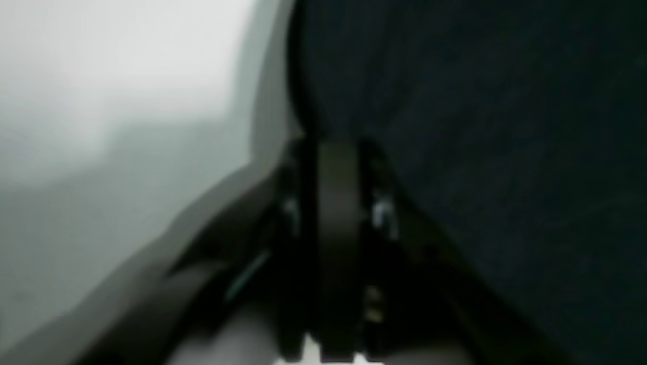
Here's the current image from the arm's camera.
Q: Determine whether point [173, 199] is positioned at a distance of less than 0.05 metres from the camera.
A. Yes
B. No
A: B.
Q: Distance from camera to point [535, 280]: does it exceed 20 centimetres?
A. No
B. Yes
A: A.
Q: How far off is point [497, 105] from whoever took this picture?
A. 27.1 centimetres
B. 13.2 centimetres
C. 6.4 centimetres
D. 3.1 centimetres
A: B.
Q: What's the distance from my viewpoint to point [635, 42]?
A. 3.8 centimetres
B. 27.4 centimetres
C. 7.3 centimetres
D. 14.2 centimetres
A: D.
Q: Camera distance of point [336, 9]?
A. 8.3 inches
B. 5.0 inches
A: B.
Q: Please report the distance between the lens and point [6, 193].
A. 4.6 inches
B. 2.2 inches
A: A.
